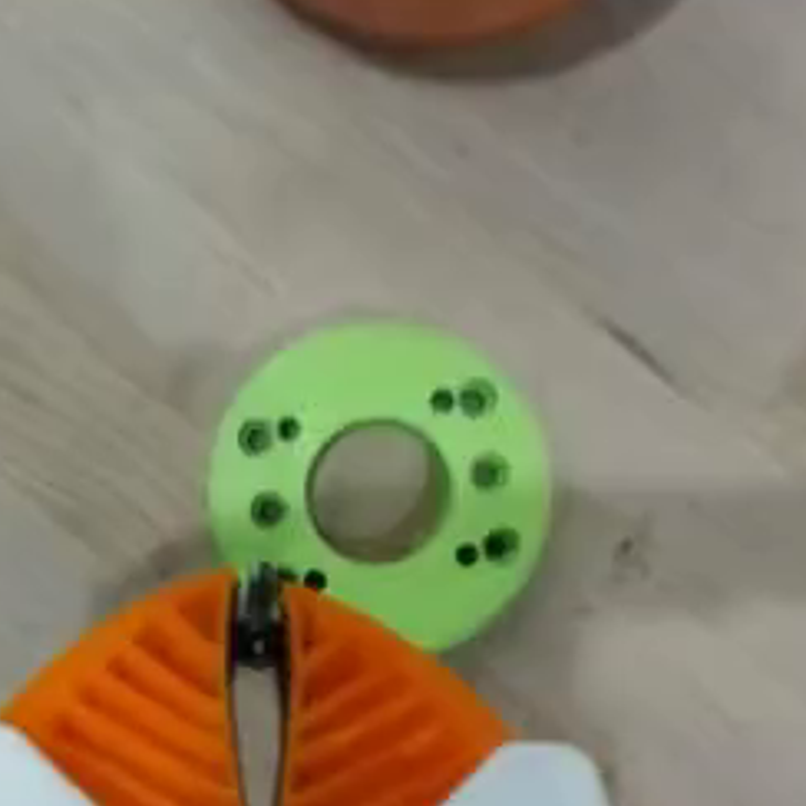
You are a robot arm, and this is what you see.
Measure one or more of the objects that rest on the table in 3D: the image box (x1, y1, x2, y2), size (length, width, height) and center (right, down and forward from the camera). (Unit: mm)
- green round disc: [208, 320, 552, 651], [87, 75, 21], [-5, 19, 325] mm

